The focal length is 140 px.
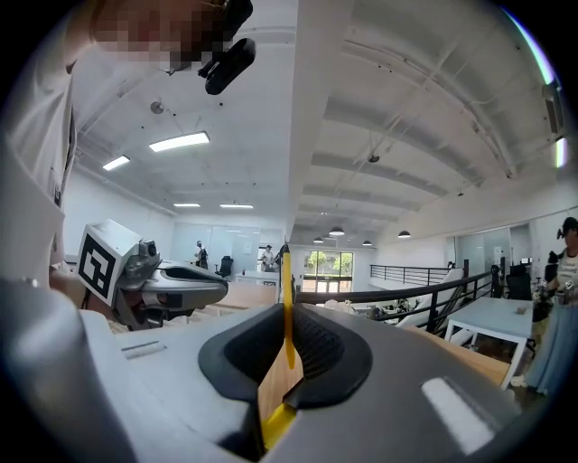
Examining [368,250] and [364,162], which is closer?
[364,162]

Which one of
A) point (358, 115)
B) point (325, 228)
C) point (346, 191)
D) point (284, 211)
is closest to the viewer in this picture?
point (358, 115)

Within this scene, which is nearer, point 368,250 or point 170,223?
point 170,223

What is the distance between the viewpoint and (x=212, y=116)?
1928mm

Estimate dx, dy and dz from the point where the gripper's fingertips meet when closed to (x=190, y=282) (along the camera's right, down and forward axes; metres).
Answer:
(-0.111, 0.006, 0.034)

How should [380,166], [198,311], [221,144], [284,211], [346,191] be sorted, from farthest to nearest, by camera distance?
[284,211] > [346,191] > [380,166] > [221,144] > [198,311]

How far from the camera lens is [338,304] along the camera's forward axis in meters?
0.41

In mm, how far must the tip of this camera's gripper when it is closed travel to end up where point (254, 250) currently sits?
5469

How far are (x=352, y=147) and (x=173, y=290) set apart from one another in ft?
12.01

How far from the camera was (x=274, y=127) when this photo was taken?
7.732 ft

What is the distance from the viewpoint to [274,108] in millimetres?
1902

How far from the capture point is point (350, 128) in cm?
216.7

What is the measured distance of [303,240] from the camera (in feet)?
23.68

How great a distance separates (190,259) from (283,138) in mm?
5655

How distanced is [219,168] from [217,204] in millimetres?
2251

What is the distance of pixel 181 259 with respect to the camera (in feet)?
16.37

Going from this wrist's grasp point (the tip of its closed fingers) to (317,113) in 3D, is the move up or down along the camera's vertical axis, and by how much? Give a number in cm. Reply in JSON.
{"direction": "up", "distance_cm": 81.4}

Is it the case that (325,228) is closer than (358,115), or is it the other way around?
(358,115)

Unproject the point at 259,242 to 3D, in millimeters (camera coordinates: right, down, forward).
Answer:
(-1140, 363, 5445)

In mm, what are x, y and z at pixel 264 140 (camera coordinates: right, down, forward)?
(-533, -2099, 2706)

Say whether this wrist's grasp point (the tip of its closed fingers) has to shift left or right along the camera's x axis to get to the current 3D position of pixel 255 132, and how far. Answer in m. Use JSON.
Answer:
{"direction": "left", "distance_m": 0.684}

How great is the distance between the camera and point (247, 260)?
5.27 m

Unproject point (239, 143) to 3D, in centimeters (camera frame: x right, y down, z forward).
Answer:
(-112.3, -211.7, 275.9)

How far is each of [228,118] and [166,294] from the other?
3148 millimetres

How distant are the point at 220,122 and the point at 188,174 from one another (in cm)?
277.5

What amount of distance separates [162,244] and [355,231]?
961.4 centimetres

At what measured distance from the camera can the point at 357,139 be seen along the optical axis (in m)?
2.41
